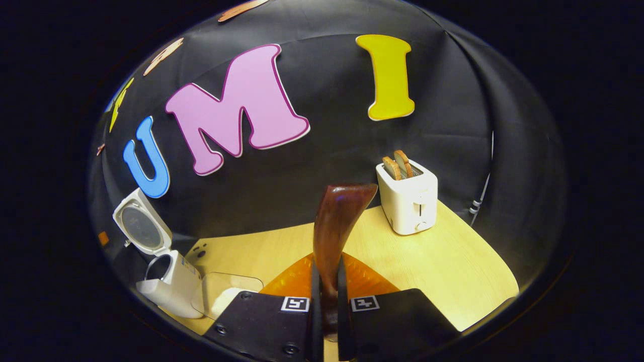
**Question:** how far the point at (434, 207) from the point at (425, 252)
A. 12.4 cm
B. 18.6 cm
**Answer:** A.

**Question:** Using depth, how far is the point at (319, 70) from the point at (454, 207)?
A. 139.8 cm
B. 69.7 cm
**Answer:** B.

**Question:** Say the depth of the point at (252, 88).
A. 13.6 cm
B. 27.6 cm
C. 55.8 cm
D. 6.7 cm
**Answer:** B.

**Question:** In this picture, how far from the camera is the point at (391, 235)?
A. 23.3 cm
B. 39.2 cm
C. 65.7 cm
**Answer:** B.

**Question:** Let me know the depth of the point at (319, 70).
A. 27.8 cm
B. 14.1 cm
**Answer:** A.

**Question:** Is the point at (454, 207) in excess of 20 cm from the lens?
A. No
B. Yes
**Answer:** B.

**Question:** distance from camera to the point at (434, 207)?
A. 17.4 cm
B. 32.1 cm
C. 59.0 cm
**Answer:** B.

